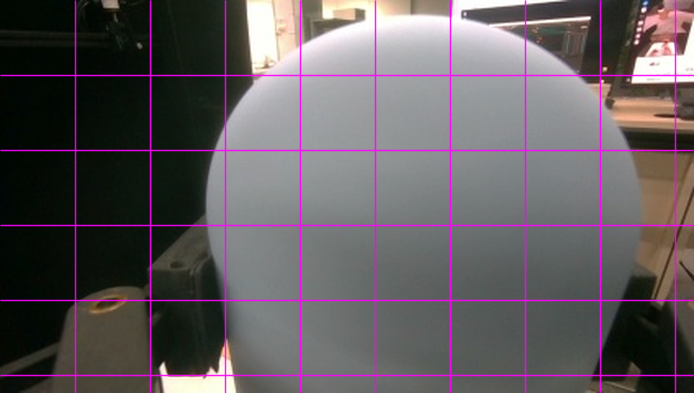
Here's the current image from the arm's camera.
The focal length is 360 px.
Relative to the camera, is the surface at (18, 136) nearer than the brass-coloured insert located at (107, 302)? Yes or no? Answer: No
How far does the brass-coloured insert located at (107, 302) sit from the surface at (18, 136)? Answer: 119.1 cm
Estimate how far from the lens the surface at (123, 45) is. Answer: 106.4 cm
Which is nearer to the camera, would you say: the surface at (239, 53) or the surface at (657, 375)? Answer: The surface at (657, 375)
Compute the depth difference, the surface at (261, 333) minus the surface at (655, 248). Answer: -120.3 cm
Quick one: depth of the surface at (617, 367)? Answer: 7.3 cm
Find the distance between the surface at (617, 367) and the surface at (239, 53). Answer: 141.7 cm
